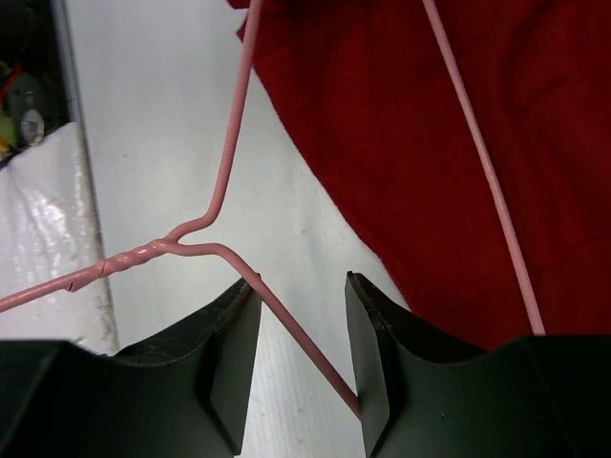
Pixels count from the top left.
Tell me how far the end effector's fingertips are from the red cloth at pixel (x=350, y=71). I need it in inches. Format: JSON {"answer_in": 4.2}
